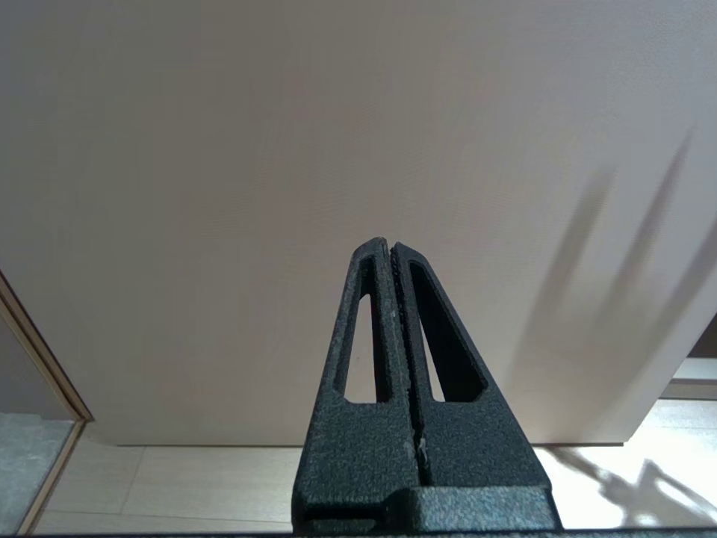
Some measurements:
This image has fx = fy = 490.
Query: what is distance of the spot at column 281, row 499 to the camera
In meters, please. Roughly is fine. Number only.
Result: 0.81
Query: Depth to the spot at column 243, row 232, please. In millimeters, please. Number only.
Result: 575
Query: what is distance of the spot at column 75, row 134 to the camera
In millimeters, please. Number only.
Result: 495
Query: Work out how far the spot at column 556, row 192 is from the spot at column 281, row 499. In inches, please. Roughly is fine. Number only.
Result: 25
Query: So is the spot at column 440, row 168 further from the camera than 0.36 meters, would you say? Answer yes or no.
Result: yes
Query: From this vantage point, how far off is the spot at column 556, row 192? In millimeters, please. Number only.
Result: 545
